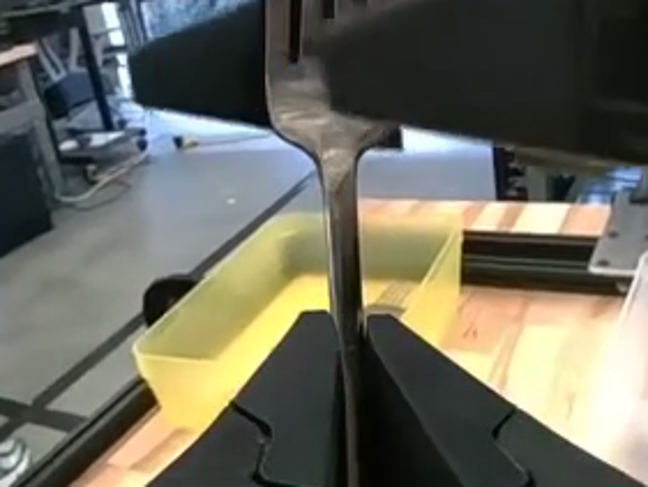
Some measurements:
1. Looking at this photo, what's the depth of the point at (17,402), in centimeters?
217.5 cm
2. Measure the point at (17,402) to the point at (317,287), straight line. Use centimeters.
177.8 cm
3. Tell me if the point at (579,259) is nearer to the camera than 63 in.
yes
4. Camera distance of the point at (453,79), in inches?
3.9 in
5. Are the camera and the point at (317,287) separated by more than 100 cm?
no
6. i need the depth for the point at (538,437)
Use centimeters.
7.1 cm
